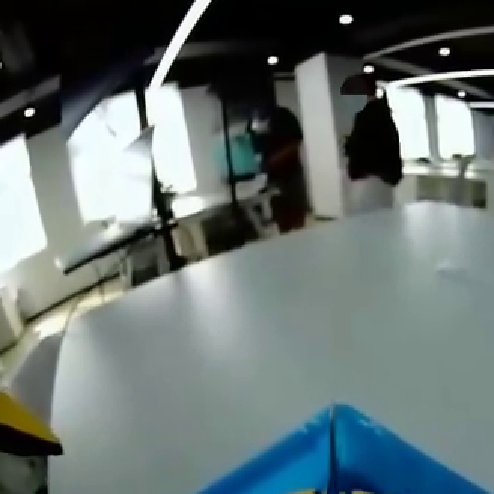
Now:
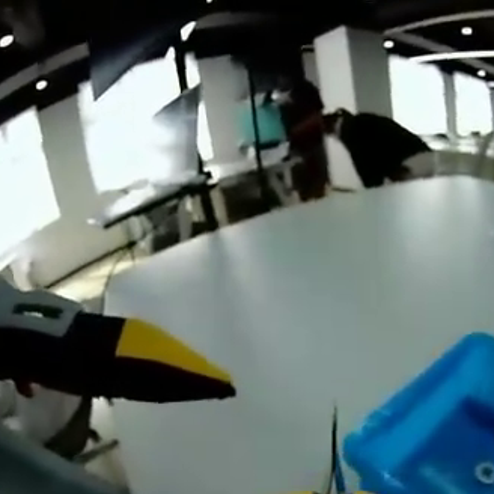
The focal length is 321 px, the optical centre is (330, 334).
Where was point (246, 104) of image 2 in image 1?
[220, 136]
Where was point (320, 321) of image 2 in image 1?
[228, 376]
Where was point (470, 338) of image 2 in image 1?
[333, 410]
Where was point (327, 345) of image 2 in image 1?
[227, 403]
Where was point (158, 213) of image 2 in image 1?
[134, 247]
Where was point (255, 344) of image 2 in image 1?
[166, 398]
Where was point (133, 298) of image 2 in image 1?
[83, 345]
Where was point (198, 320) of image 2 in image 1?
[127, 371]
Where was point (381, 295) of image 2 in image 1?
[296, 346]
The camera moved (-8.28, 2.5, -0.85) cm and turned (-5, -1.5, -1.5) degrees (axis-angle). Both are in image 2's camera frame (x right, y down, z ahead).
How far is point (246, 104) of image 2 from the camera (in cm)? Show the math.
Same point in image 1: (220, 136)
Lens distortion: too large to triangulate
Estimated depth ≈ 149.6 cm
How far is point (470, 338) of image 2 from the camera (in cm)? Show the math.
Same point in image 1: (333, 410)
Lens distortion: too large to triangulate
Estimated depth ≈ 18.9 cm
